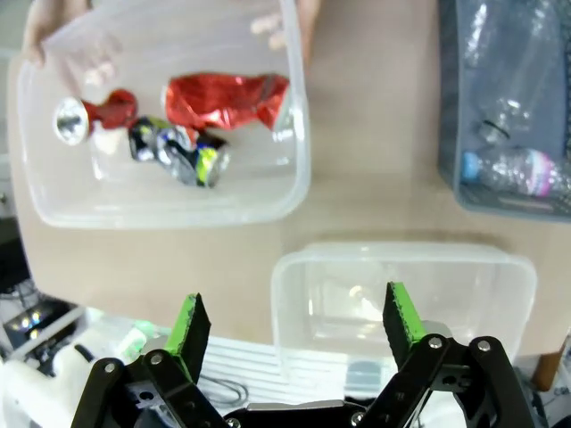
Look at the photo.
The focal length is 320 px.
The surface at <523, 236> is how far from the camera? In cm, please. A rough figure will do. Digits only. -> 38
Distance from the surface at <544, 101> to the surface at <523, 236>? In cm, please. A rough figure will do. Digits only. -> 20
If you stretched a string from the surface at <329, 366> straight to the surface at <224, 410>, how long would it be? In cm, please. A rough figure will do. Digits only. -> 48
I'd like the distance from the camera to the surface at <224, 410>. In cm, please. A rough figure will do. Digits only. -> 79
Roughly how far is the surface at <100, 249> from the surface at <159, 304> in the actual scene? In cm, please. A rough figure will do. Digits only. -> 16
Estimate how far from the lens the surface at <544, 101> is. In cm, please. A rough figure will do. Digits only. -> 32
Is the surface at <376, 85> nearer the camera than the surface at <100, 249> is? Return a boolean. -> True
